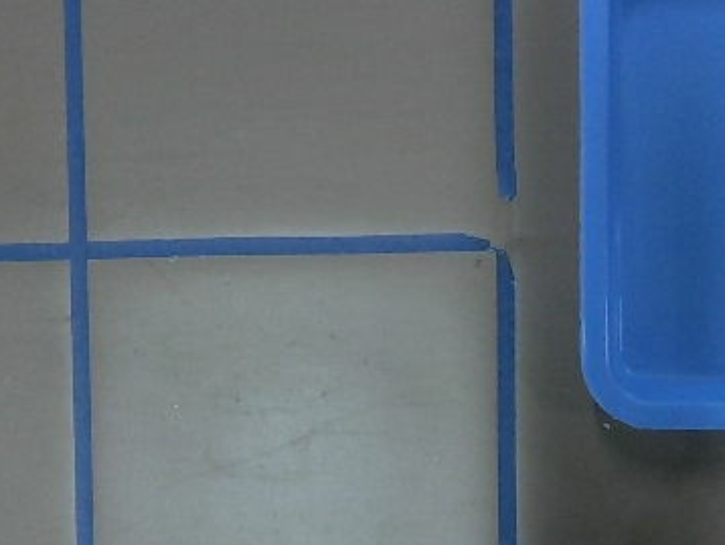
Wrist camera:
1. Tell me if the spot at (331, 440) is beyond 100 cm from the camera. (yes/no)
no
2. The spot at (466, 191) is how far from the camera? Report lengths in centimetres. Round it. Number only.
52
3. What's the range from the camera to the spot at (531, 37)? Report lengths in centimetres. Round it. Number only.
51
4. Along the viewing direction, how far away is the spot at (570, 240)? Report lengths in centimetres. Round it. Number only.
51
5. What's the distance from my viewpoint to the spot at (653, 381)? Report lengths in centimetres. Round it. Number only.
50
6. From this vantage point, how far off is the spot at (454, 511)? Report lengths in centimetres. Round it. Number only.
52
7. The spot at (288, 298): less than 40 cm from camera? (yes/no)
no
